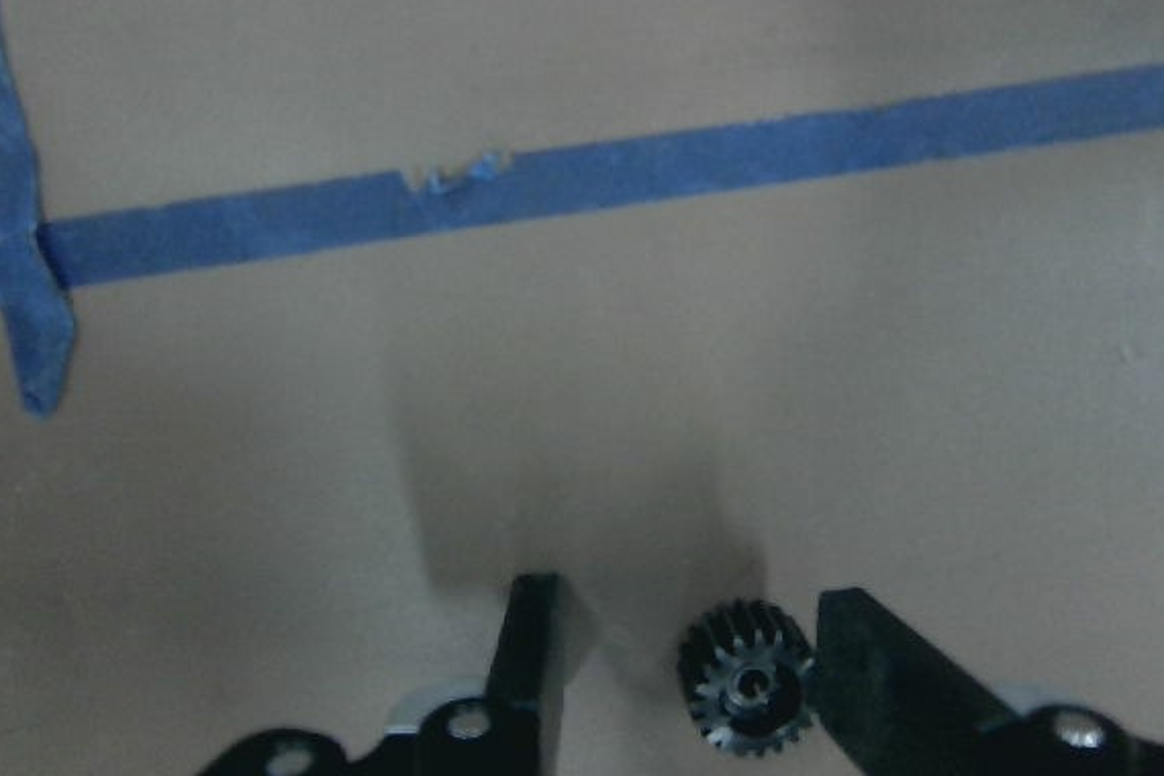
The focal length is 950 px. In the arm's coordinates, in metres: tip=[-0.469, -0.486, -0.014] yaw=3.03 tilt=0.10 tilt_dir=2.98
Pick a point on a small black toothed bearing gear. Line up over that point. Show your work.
Small black toothed bearing gear: at (746, 691)
Where the gripper would land: (691, 629)
Gap right in the picture ≈ 0.008 m
Gap up in the picture ≈ -0.005 m
Picture right, in the arm's axes = (cos(yaw), sin(yaw)) = (cos(3.03), sin(3.03)) = (-0.994, 0.111)
Picture up, in the arm's axes = (-sin(yaw), cos(yaw)) = (-0.111, -0.994)
Move = gap right × picture right + gap up × picture up = 0.008 × (-0.994, 0.111) + (-0.005) × (-0.111, -0.994) = (-0.007, 0.006) m
Target = tip + move = (-0.469, -0.486) + (-0.007, 0.006) = (-0.476, -0.480) m
Distance to move = √((-0.007)² + 0.006²) = 0.009 m
Lined up to begin with (within 0.02 m)? 0.009 < 0.02, so yes
